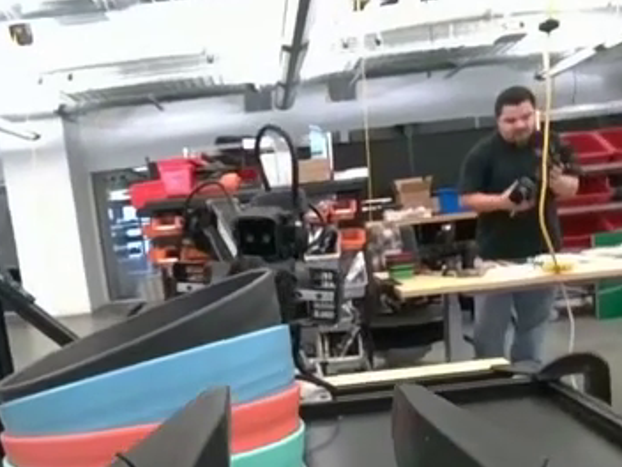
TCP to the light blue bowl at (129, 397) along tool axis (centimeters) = 10
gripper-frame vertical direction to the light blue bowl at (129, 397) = down
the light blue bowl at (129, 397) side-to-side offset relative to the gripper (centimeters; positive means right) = -6
